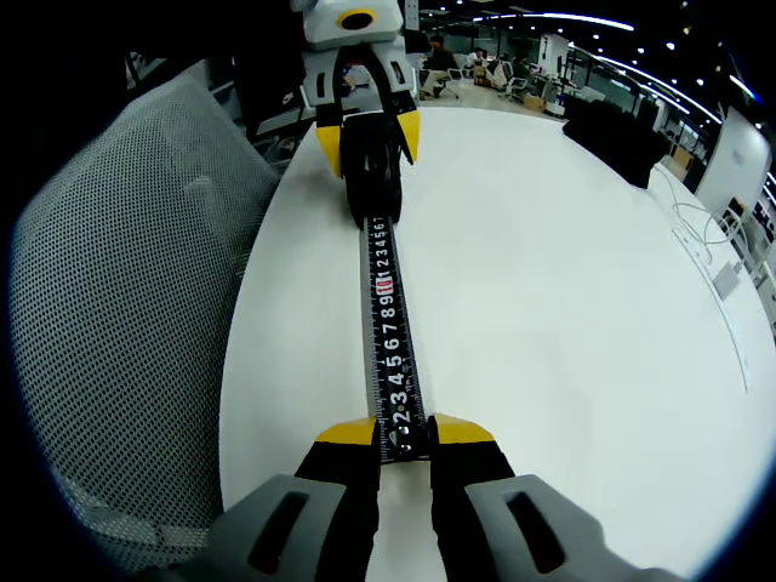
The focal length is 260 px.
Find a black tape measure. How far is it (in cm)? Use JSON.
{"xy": [400, 411], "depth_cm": 11.8}
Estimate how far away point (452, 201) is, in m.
0.230
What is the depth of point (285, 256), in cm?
19.9
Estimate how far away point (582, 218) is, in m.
0.218
